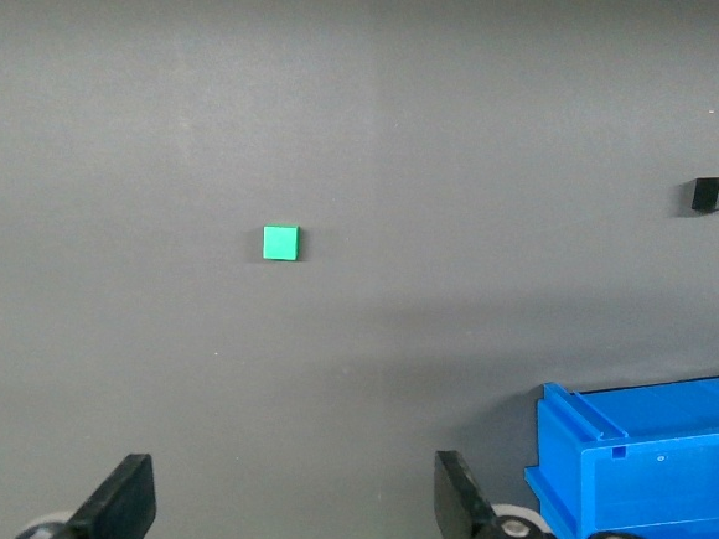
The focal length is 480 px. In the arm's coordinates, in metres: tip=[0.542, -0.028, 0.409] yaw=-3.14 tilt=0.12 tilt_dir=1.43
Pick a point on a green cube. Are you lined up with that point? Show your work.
Green cube: pixel (282, 238)
Where the gripper would land: (323, 285)
Offset right in the picture ≈ -0.043 m
Offset up in the picture ≈ 0.058 m
Picture right, in the arm's axes = (cos(yaw), sin(yaw)) = (cos(-3.14), sin(-3.14)) = (-1.000, -0.002)
Picture up, in the arm's axes = (-sin(yaw), cos(yaw)) = (0.002, -1.000)
Move = offset right × picture right + offset up × picture up = -0.043 × (-1.000, -0.002) + 0.058 × (0.002, -1.000) = (0.043, -0.058) m
Goal = tip + move = (0.542, -0.028) + (0.043, -0.058) = (0.585, -0.086) m
Distance to move = √(0.043² + (-0.058)²) = 0.072 m
Lined up (within 0.02 m)? 0.072 ≥ 0.02, so no
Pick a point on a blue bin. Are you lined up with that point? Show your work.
Blue bin: pixel (596, 464)
Where the gripper would land: (323, 285)
Offset right in the picture ≈ 0.260 m
Offset up in the picture ≈ -0.150 m
Picture right, in the arm's axes = (cos(yaw), sin(yaw)) = (cos(-3.14), sin(-3.14)) = (-1.000, -0.002)
Picture up, in the arm's axes = (-sin(yaw), cos(yaw)) = (0.002, -1.000)
Move = offset right × picture right + offset up × picture up = 0.260 × (-1.000, -0.002) + (-0.150) × (0.002, -1.000) = (-0.260, 0.149) m
Goal = tip + move = (0.542, -0.028) + (-0.260, 0.149) = (0.282, 0.121) m
Distance to move = √((-0.260)² + 0.149²) = 0.300 m
Lined up (within 0.02 m)? 0.300 ≥ 0.02, so no
